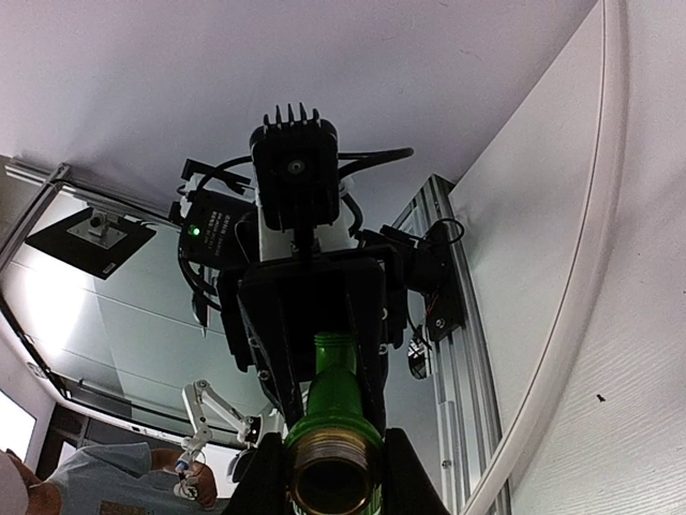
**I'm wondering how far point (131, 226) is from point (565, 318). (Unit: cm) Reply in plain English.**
As the crow flies, point (565, 318) to point (131, 226) is 90.1 centimetres.

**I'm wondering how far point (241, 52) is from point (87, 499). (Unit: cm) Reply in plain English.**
As the crow flies, point (87, 499) to point (241, 52) is 108.1 centimetres.

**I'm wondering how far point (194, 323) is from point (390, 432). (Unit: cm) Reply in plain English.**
As the crow flies, point (390, 432) to point (194, 323) is 187.9 centimetres.

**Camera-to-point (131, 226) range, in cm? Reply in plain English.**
In camera coordinates, point (131, 226) has a depth of 82.0 centimetres.

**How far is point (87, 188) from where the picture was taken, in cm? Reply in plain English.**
Point (87, 188) sits 65.4 centimetres from the camera.

